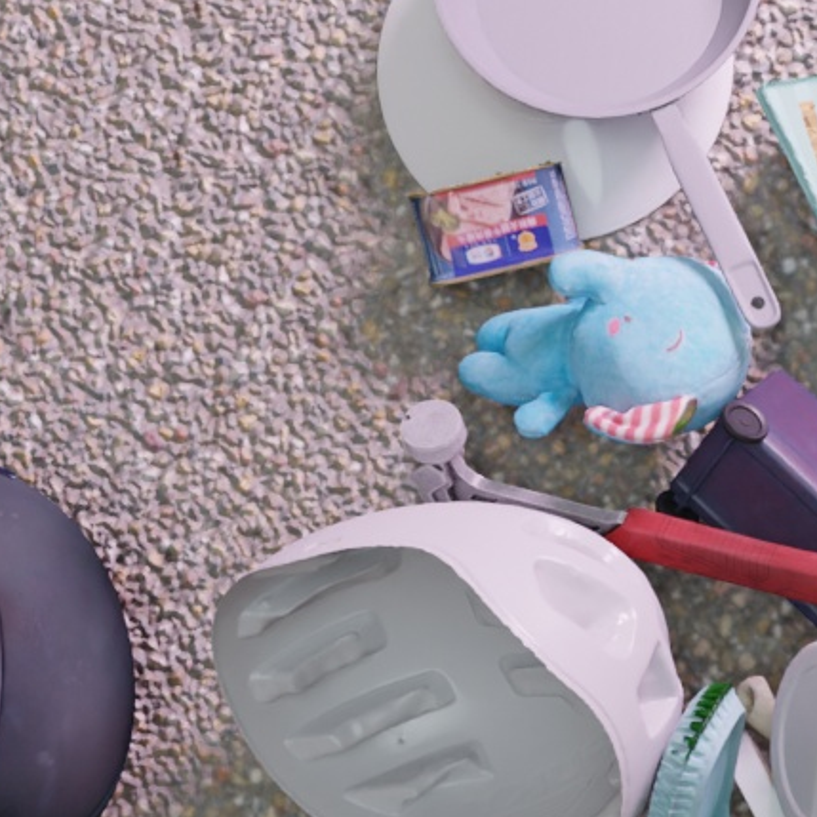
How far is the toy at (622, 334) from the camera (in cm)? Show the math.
Endpoints: (460, 361), (746, 378)
Actual size ≈ 17.1 cm
Size in pixels = sqrt((746 - 460)^2 + (378 - 361)^2) = 287 px
Focal length ≈ 1750 px
Distance = focal length * actual size / size in pixels = 1750 * 17.1 / 287 = 104.3 cm
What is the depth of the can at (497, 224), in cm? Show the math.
Endpoints: (423, 243), (570, 208)
Actual size ≈ 9.4 cm
Size in pixels = sqrt((570 - 423)^2 + (243 - 208)^2) = 151 px
Distance = focal length * actual size / size in pixels = 1750 * 9.4 / 151 = 108.9 cm
